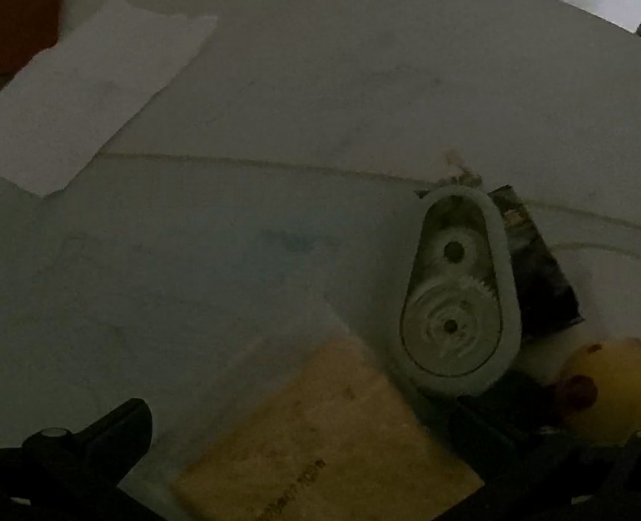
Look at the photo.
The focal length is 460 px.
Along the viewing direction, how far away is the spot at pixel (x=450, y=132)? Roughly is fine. Around 25cm.
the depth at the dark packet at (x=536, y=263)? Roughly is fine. 18cm or so.
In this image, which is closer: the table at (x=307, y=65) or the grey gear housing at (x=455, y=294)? The grey gear housing is closer to the camera.
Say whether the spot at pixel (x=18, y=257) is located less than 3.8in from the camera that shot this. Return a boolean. false
